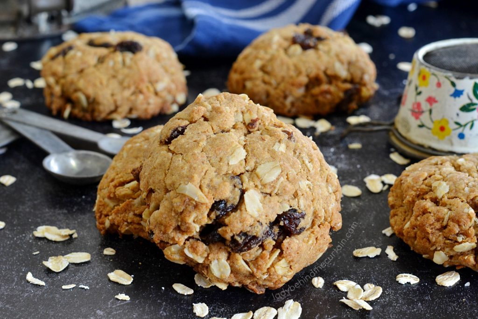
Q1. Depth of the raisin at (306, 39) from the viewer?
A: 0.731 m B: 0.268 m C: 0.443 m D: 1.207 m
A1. C: 0.443 m

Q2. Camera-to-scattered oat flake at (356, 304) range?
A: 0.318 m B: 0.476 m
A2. A: 0.318 m

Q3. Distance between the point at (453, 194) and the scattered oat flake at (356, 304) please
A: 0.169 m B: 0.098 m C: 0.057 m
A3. C: 0.057 m

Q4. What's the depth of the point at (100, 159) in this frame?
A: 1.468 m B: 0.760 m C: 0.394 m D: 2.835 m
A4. C: 0.394 m

